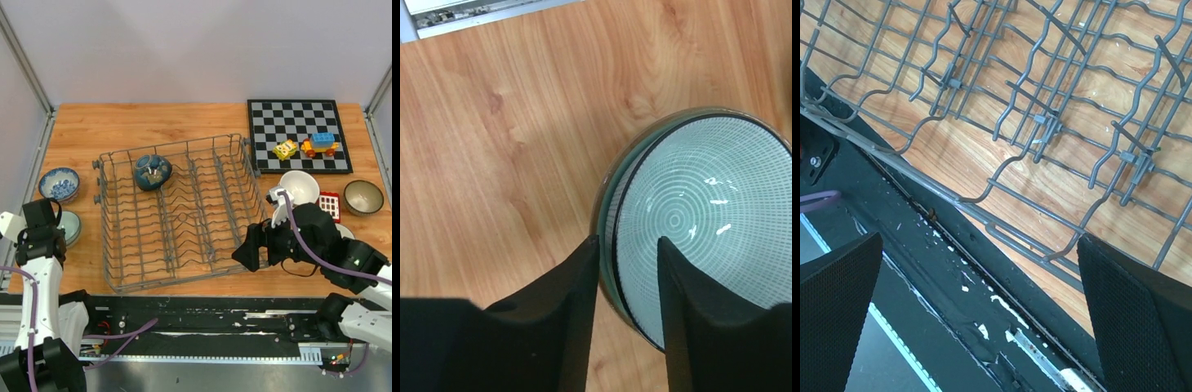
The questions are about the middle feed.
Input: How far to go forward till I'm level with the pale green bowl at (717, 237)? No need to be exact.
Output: 3 cm
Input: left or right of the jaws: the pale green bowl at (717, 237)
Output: Right
